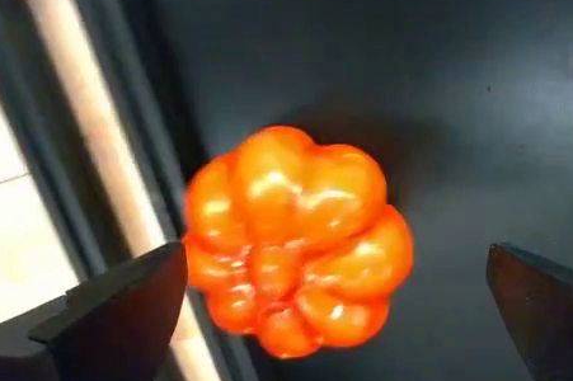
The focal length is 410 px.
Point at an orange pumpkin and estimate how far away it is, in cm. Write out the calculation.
Location: (297, 239)
Edge pixels: (245, 141), (343, 346)
Size in the image = √((343 - 245)² + (346 - 141)²) = 227 px
Physical size ≈ 7.4 cm
Distance = focal length × physical size / size in the image = 410 × 7.4 / 227 = 13.4 cm
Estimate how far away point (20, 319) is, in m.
0.07
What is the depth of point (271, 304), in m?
0.13
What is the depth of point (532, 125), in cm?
14.8
